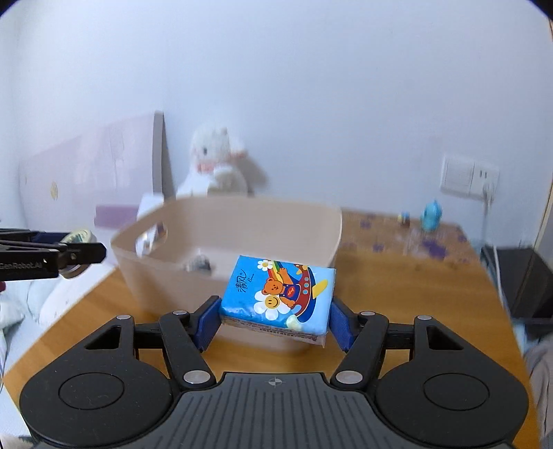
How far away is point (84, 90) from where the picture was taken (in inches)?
28.13

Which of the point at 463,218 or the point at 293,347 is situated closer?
the point at 293,347

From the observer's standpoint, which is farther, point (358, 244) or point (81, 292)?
point (81, 292)

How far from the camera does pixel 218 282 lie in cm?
23.5

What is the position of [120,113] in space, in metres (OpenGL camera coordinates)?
(-0.548, 0.466, -0.725)

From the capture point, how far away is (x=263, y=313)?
0.127 m

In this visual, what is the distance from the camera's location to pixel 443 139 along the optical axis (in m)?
0.490

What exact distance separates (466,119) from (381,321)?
643 mm

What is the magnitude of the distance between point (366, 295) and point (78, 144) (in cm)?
116.0

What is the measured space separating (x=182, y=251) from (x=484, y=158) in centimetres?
74.4

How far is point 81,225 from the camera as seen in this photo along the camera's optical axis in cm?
92.4

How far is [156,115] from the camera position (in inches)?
26.10

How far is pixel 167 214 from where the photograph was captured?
17.11 inches

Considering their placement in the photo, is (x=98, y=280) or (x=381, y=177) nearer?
(x=381, y=177)

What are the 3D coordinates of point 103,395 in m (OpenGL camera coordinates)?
(-0.039, -0.036, -0.043)

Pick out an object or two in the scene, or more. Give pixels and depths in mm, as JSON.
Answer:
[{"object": "wooden table", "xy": [398, 294], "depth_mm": 371}, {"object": "blue figurine", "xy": [431, 216], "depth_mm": 529}, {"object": "blue tissue pack", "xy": [278, 294], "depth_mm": 133}]

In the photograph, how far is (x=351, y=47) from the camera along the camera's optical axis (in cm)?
45.6

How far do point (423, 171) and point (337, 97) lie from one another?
277 mm
